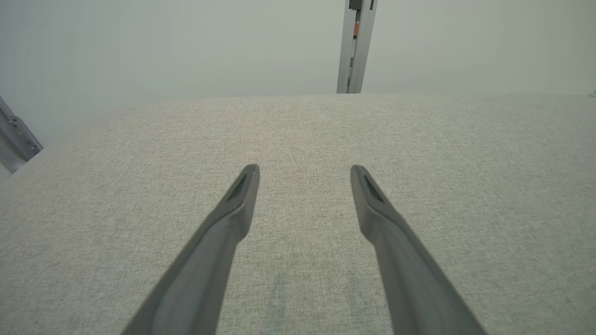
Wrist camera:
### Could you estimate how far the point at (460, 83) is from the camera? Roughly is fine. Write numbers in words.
Seven hundred eleven millimetres.

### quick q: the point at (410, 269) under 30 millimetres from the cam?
Nope.

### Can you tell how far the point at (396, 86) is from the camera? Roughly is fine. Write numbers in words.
Seven hundred two millimetres.

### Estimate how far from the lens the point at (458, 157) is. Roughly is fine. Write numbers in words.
Two hundred forty-four millimetres.

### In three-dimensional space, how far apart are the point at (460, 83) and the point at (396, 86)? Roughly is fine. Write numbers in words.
Two hundred fourteen millimetres.

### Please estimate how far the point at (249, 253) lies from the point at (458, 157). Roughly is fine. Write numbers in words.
Two hundred thirty-five millimetres.

